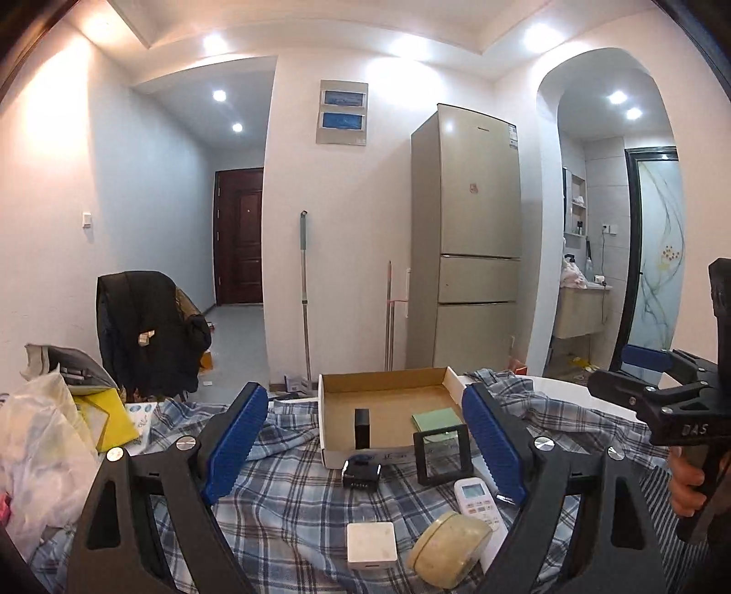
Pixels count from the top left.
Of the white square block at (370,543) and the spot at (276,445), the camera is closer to the white square block at (370,543).
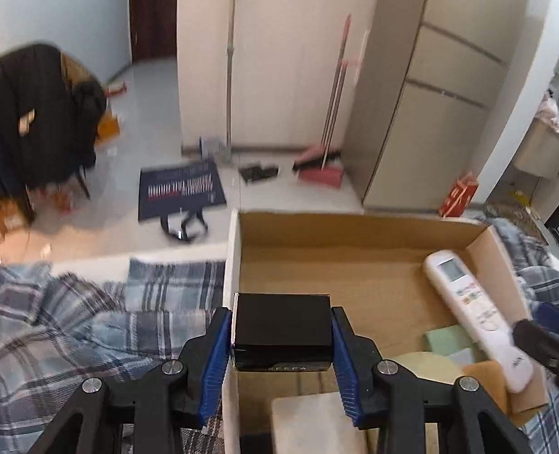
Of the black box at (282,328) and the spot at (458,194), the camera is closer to the black box at (282,328).
